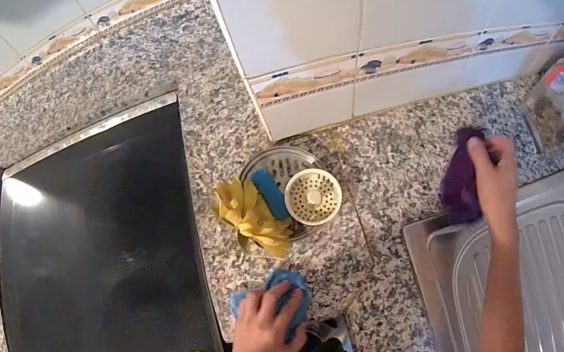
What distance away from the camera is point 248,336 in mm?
404

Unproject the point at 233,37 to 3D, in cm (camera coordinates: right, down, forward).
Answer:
(-5.3, -14.6, 32.5)

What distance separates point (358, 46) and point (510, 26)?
26.3cm

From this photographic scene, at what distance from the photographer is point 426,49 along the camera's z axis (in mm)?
407

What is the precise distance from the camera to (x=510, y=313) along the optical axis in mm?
297

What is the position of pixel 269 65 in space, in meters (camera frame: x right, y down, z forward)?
(-0.017, -0.132, 0.381)

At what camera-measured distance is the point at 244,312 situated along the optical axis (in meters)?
0.430

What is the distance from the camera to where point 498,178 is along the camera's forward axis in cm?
33.6

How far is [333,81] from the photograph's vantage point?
43.6 centimetres

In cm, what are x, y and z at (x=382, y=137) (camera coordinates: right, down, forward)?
(16.8, -6.6, 53.6)

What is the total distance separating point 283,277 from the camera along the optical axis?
466mm

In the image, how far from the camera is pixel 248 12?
298mm

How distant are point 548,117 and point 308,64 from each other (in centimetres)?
43.9

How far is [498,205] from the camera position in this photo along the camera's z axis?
32.5 cm
